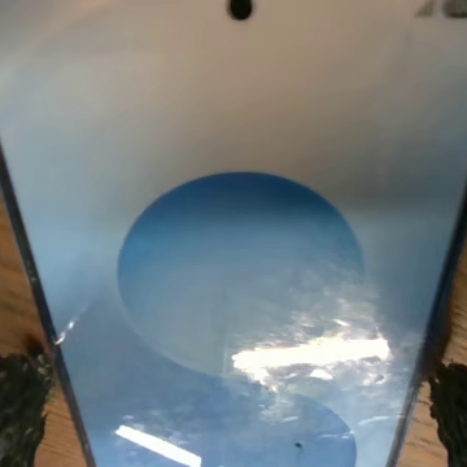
Q1. Compute the up-down displacement of the phone @ column 238, row 142 from the gripper's pointing axis in the tool frame. Answer in a sentence.
A1. On the wrist cam picture, the phone @ column 238, row 142 is away from where the fingers aim, vertically, by 5.5 centimetres up.

